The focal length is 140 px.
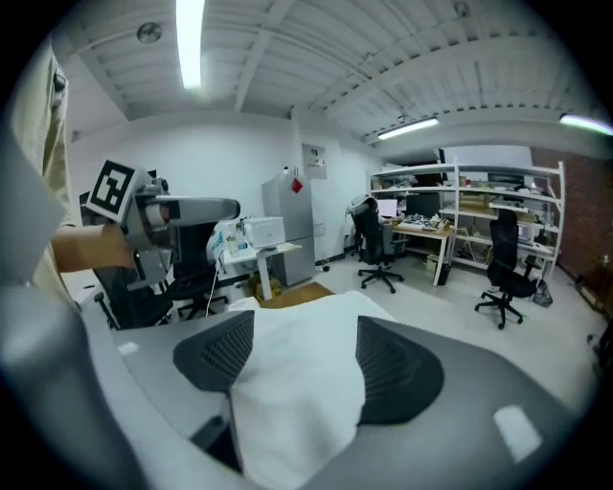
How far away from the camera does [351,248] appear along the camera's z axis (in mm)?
2531
